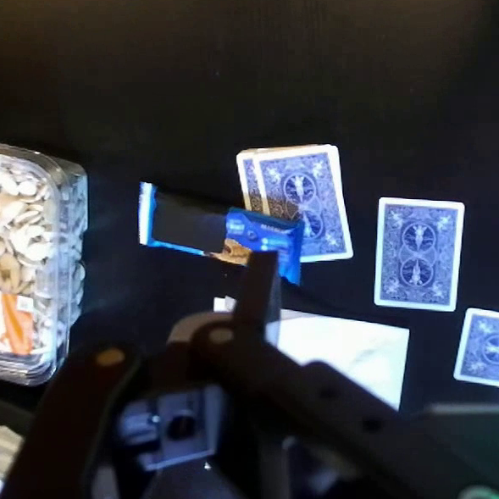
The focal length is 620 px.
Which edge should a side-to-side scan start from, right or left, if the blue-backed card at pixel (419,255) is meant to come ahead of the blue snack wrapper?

right

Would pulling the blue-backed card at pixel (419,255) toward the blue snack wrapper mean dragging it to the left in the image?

yes

